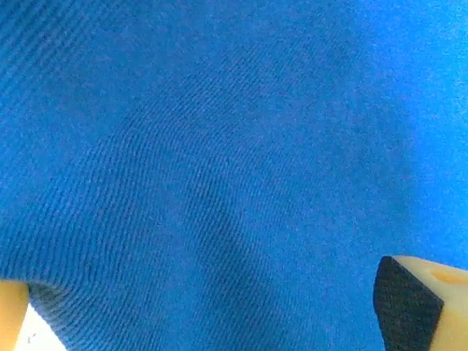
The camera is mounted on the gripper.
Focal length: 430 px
[INFO] lateral gap from the gripper to the blue cloth at pixel column 178, row 88: 0.006 meters left.
[INFO] the blue cloth at pixel column 178, row 88 depth: 0.101 meters.
[INFO] vertical error from the tool axis to the blue cloth at pixel column 178, row 88, wrist view: 0.035 meters up.
